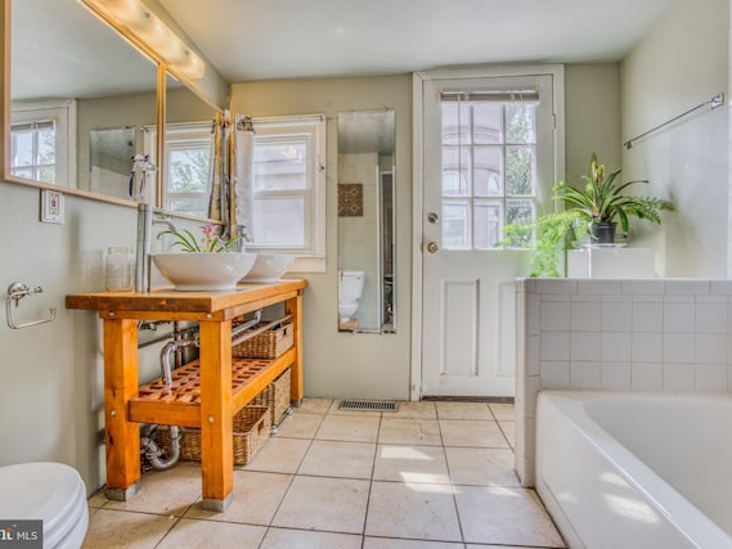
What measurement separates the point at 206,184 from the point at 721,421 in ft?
7.88

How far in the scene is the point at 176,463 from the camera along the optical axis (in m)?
1.57

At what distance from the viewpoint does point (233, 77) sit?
232 centimetres

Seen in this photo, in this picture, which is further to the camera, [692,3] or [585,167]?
[585,167]

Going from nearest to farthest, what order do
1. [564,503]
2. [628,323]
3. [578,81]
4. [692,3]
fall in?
[564,503], [628,323], [692,3], [578,81]

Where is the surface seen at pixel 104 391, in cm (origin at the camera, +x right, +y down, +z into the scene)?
(-93, 42, 130)

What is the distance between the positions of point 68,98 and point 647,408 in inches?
86.2

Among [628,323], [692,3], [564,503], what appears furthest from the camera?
[692,3]

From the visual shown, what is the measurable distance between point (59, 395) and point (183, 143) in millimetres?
1252

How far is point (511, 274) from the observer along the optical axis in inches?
88.0

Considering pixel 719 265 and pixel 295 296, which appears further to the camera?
pixel 295 296

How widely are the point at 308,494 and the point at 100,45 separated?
1853mm

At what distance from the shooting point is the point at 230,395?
132cm

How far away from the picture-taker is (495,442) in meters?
1.76

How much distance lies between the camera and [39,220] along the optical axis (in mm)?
1130

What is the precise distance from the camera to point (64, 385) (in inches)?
48.6

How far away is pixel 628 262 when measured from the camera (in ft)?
5.62

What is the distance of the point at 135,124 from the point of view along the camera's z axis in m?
1.54

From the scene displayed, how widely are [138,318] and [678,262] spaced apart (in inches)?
90.8

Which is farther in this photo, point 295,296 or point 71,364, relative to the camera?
point 295,296

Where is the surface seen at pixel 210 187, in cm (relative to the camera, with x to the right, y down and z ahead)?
(-88, -50, 207)

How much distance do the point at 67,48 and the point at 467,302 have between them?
2.16 meters

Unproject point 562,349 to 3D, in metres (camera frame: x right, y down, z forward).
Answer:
(0.73, 0.27, 1.35)
